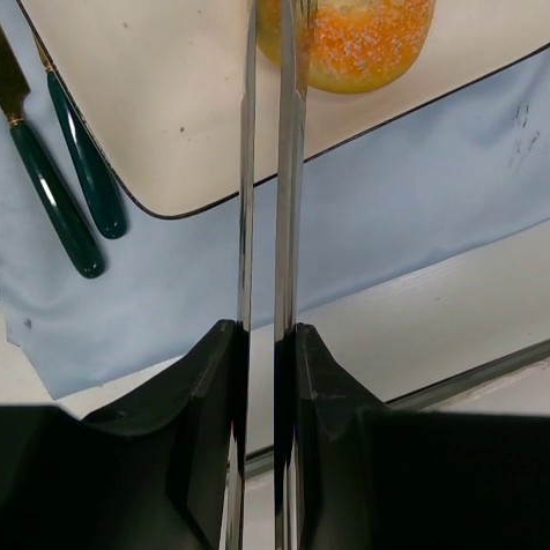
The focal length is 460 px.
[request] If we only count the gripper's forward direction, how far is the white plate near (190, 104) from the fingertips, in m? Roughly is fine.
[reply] 0.13 m
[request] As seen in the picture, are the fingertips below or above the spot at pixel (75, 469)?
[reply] above
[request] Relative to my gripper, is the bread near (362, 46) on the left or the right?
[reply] right
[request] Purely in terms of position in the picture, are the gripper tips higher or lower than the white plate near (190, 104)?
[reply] lower
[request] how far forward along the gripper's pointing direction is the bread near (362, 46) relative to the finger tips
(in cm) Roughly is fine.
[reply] 12 cm
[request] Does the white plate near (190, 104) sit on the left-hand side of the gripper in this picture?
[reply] yes
